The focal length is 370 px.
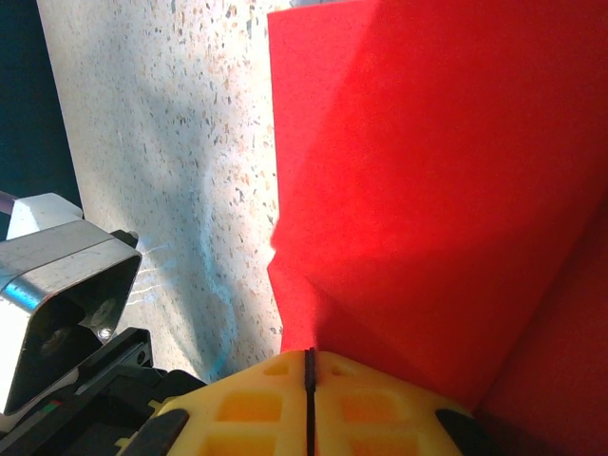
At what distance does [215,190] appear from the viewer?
0.133 m

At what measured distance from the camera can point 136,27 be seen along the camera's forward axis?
0.547 feet

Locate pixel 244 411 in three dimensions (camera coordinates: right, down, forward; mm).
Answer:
(-12, 34, 70)

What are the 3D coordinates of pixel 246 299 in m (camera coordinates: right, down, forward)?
(-0.021, 0.024, 0.132)

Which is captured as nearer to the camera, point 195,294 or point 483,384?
point 483,384

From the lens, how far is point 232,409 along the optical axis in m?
0.069

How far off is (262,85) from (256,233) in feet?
0.140

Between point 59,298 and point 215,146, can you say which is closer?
point 59,298

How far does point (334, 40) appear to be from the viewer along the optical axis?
6.9 centimetres

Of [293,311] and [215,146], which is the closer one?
[293,311]

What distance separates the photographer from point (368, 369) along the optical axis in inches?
3.06

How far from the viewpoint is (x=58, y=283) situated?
9.0 cm

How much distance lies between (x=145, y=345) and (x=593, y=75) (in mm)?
188

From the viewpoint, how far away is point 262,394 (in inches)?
2.74

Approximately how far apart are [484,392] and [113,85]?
0.247 metres

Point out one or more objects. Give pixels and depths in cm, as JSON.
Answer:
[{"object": "paper", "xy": [427, 191], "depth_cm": 6.0}]

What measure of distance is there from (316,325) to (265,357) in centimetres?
4.9

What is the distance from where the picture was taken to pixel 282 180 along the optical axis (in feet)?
0.302
